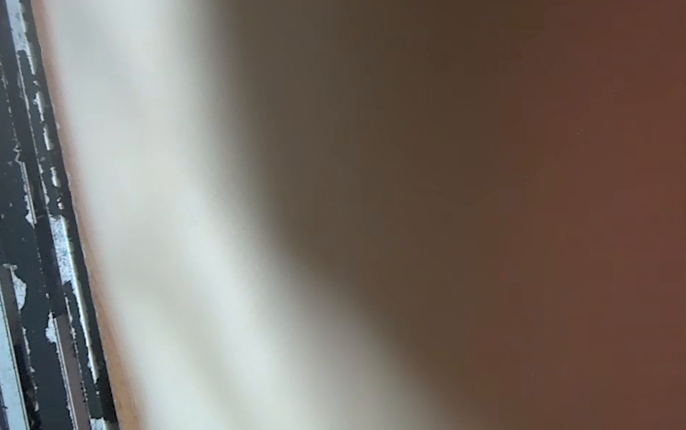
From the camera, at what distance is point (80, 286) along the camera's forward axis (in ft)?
1.040

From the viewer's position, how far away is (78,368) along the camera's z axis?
322mm

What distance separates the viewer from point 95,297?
1.023 ft

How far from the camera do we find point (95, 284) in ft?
1.020

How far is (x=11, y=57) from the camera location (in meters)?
0.309

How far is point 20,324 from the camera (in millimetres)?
326

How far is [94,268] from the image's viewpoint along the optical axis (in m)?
0.310

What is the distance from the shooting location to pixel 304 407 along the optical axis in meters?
0.285

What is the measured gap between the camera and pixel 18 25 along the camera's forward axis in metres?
0.305
